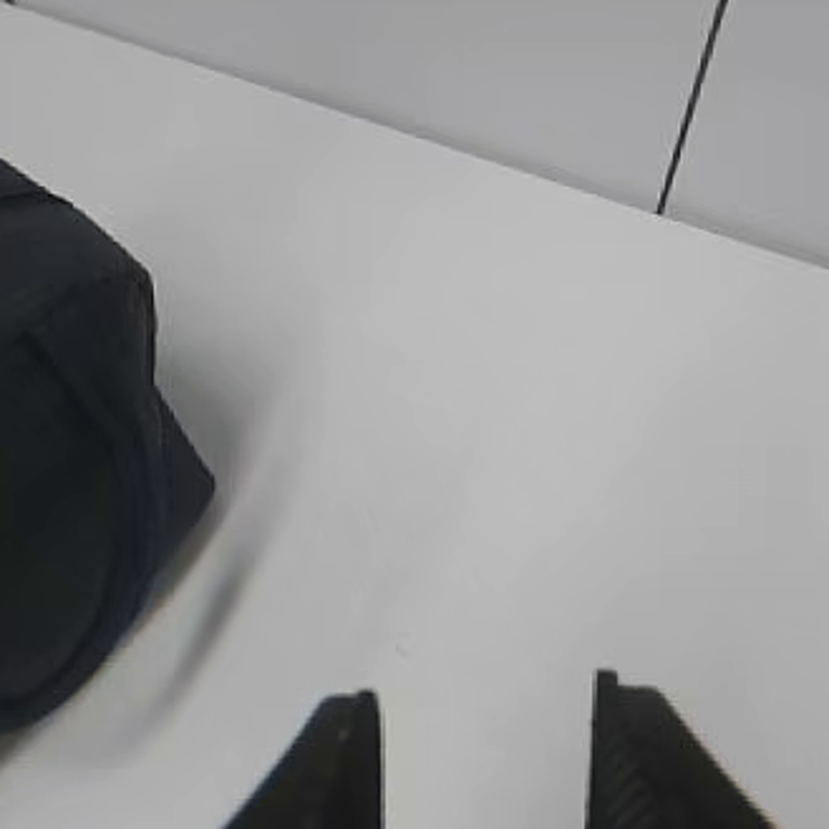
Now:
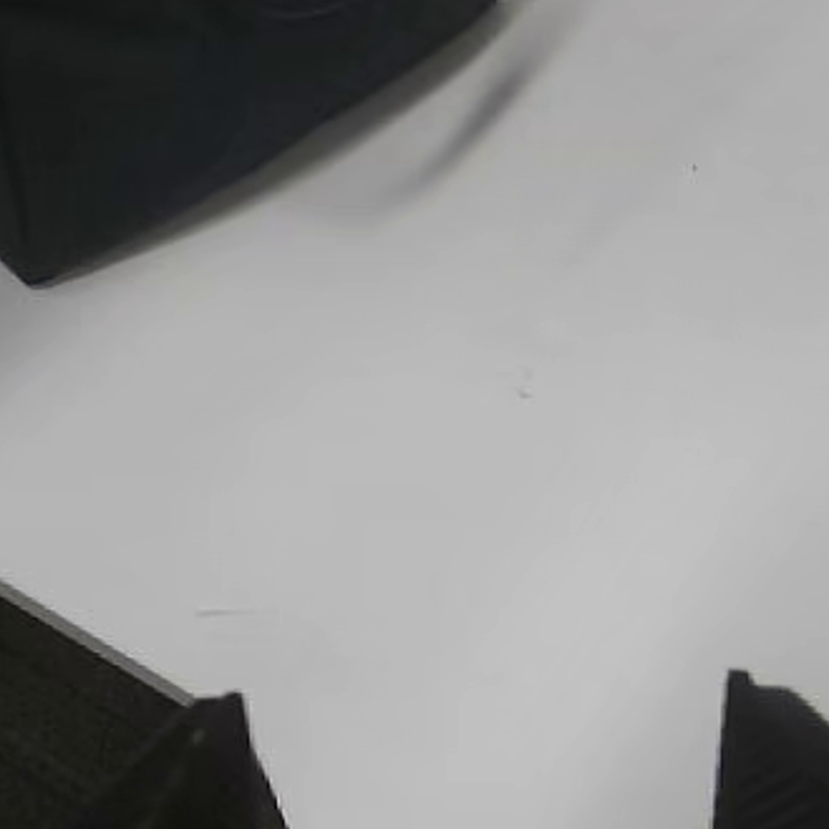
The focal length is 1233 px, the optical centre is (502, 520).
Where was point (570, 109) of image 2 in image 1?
[288, 608]
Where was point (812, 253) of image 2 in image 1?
[507, 734]
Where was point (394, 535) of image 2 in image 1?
out of view
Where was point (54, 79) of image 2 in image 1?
out of view
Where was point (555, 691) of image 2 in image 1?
out of view
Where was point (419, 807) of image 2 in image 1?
out of view
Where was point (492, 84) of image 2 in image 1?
[215, 590]
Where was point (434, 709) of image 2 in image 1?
out of view
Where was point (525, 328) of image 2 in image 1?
out of view
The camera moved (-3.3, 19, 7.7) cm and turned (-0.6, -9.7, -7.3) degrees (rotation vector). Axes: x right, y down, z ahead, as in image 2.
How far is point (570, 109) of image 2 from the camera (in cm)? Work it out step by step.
In image 1: (288, 608)
Lens distortion: small
Without the rotation = (288, 608) rotated by (0.6, 9.7, 7.3) degrees = (490, 580)
Disparity in y = 580 - 109 = 471 px
Pixels from centre = 580 - 520 = 60 px
Depth = (focal length * move down - pixels from centre * move ahead) / disparity = (1233 * 19 - 60 * 7.7) / 471 = (23427 - 462) / 471 = 22965 / 471 = 48.8 cm
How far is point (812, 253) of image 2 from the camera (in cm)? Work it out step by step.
In image 1: (507, 734)
Lens distortion: small
Without the rotation = (507, 734) rotated by (0.6, 9.7, 7.3) degrees = (690, 736)
Disparity in y = 736 - 253 = 483 px
Pixels from centre = 736 - 520 = 216 px
Depth = (focal length * move down - pixels from centre * move ahead) / disparity = (1233 * 19 - 216 * 7.7) / 483 = (23427 - 1663.2) / 483 = 21763.8 / 483 = 45.1 cm
